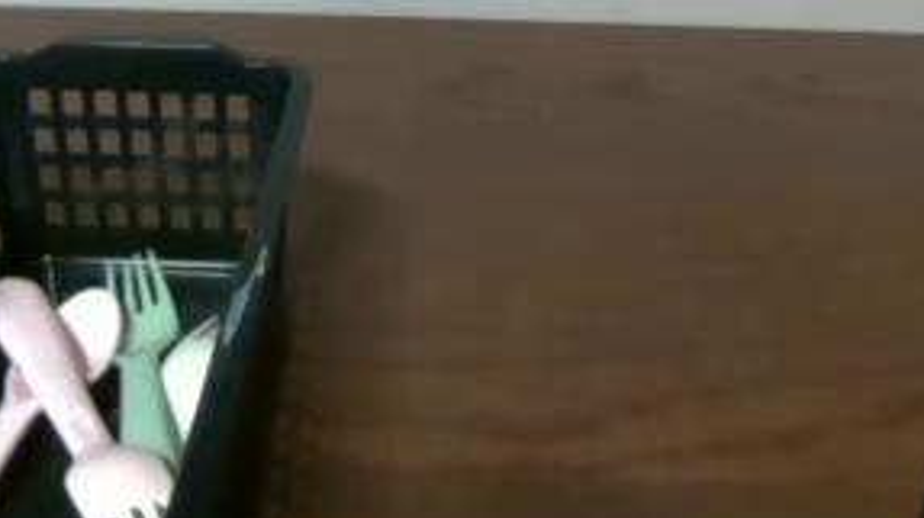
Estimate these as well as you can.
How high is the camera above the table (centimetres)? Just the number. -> 25
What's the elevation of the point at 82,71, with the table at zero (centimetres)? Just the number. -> 8
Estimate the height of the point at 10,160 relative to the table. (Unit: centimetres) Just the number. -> 5
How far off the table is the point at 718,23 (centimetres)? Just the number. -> 0
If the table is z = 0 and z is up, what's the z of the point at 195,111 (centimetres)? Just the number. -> 7
